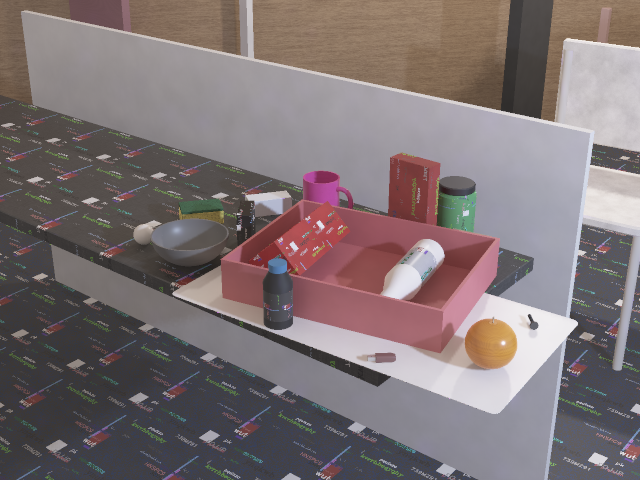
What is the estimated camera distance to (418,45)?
14.400 ft

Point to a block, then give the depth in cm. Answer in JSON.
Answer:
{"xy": [270, 203], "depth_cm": 193.3}

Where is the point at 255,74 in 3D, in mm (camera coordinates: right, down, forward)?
(-160, -411, 2306)

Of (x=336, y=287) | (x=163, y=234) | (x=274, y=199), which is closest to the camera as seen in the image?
(x=336, y=287)

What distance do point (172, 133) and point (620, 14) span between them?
2825mm

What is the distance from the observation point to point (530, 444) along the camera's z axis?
2.142 meters

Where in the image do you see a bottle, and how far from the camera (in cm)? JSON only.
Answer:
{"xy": [413, 270], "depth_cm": 158.6}

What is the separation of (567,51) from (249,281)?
1.692 metres

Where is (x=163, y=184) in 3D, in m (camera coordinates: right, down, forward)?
(-0.354, -0.125, 2.102)

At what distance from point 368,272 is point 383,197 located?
0.506 meters

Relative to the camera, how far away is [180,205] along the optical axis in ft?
6.233

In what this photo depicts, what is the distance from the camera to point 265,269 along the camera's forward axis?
1.549 m

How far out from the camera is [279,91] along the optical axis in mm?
2274

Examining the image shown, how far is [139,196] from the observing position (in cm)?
203.6

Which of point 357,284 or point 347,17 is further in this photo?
point 347,17

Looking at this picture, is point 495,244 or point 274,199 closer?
point 495,244

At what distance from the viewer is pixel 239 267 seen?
5.157ft

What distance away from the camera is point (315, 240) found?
1.657 metres

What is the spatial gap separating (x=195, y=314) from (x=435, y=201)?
1.241 metres
